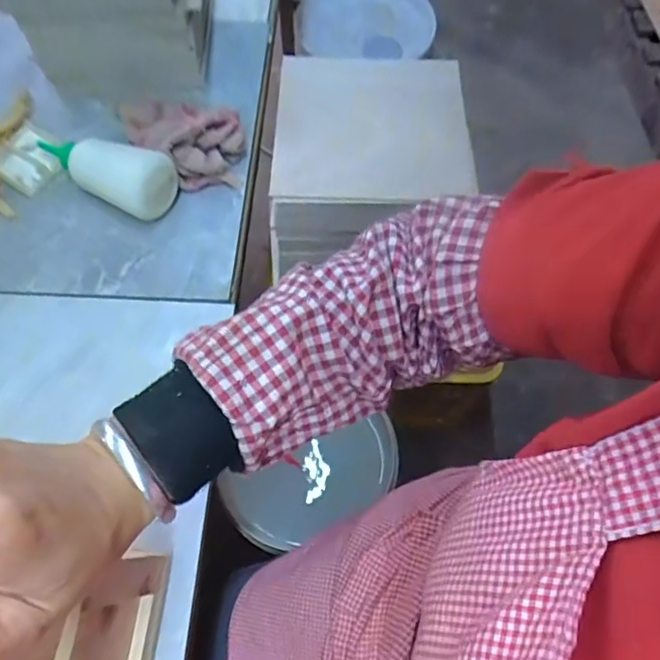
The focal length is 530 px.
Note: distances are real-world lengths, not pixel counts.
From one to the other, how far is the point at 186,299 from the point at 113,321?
0.069m

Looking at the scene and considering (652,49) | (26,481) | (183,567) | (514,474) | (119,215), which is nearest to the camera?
(26,481)

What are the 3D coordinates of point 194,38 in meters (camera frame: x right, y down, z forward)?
(-0.148, -0.318, 0.570)

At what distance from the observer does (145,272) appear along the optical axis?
513 millimetres

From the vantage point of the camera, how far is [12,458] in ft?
0.711

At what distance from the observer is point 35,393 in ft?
1.542

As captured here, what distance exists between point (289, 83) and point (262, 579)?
20.29 inches

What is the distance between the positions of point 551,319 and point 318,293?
0.124 metres

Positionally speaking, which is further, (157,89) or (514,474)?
(157,89)

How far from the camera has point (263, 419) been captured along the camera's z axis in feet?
0.880

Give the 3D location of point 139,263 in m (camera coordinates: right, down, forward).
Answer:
(-0.186, -0.066, 0.518)

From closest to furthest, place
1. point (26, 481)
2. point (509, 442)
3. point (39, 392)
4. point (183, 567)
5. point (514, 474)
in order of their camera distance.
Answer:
point (26, 481), point (514, 474), point (183, 567), point (39, 392), point (509, 442)

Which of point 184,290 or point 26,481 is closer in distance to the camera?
point 26,481

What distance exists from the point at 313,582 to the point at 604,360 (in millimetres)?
392

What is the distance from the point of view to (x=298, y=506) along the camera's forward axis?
796 mm

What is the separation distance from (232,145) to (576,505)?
18.83 inches

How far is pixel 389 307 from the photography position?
29.5 cm

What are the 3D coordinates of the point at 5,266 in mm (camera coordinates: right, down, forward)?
(-315, -62, 515)

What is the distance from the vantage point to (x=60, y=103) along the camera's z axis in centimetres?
62.6

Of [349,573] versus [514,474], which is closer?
[514,474]

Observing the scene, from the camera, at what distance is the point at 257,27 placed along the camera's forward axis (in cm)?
67.2

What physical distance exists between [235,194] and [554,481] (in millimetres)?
435

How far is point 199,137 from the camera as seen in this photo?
540 millimetres
